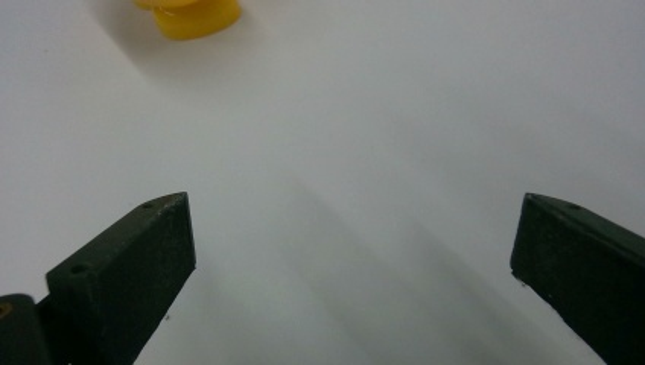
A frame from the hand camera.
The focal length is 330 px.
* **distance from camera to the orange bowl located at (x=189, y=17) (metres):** 0.187
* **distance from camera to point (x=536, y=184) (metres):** 0.141
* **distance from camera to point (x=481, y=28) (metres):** 0.186
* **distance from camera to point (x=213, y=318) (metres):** 0.127
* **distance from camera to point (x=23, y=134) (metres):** 0.175
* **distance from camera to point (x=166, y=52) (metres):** 0.196
